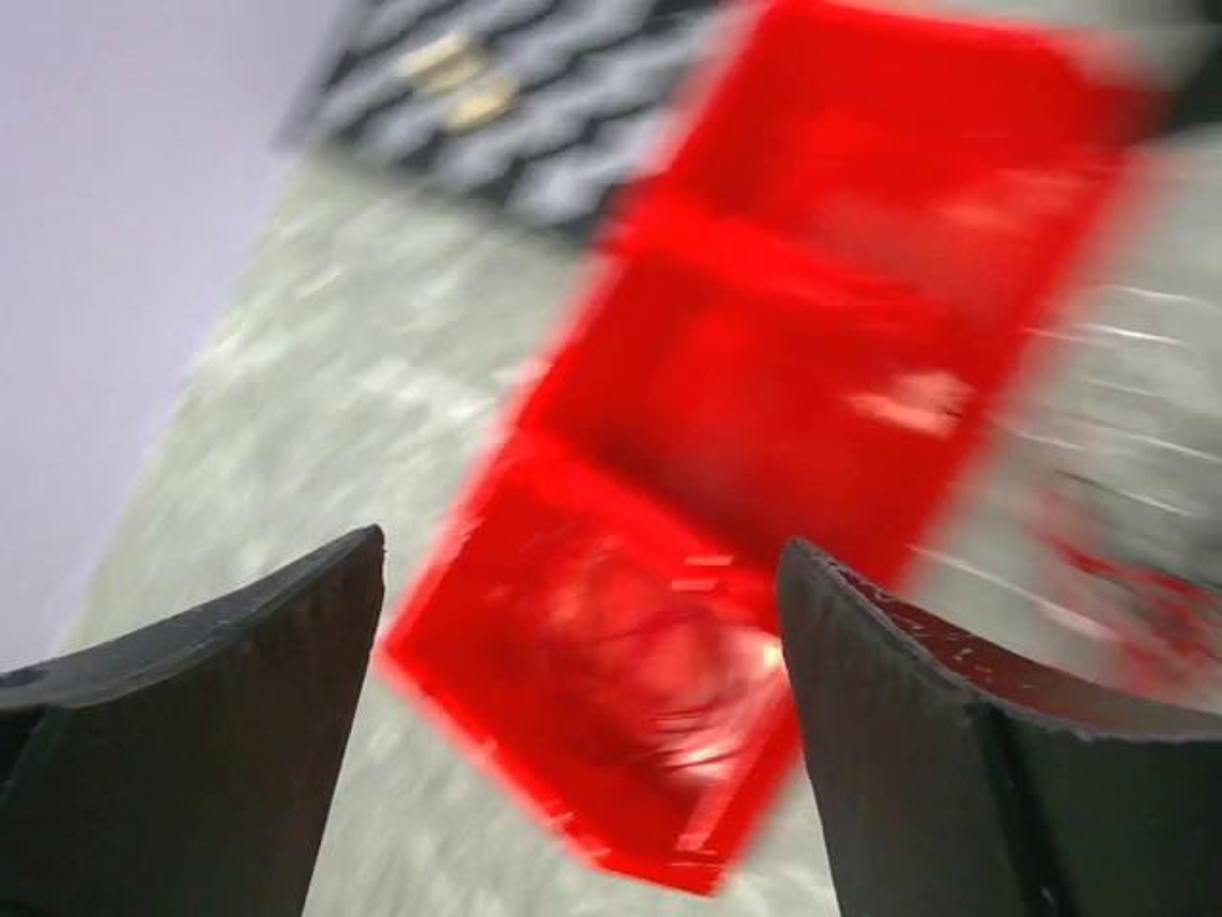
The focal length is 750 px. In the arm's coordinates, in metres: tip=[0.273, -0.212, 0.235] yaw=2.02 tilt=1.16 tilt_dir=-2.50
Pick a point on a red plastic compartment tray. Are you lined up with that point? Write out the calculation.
Red plastic compartment tray: at (783, 363)
Where the gripper would land if lowered straight down: (754, 597)
Offset right in the image ≈ 0.002 m
Offset up in the image ≈ 0.118 m
Image right, in the arm's axes = (cos(yaw), sin(yaw)) = (cos(2.02), sin(2.02)) = (-0.434, 0.901)
Image up, in the arm's axes = (-sin(yaw), cos(yaw)) = (-0.901, -0.434)
Move = offset right × image right + offset up × image up = 0.002 × (-0.434, 0.901) + 0.118 × (-0.901, -0.434) = (-0.107, -0.049) m
Goal = tip + move = (0.273, -0.212) + (-0.107, -0.049) = (0.166, -0.261) m
Length of the move = √((-0.107)² + (-0.049)²) = 0.118 m
Lined up (within 0.02 m)? 0.118 ≥ 0.02, so no
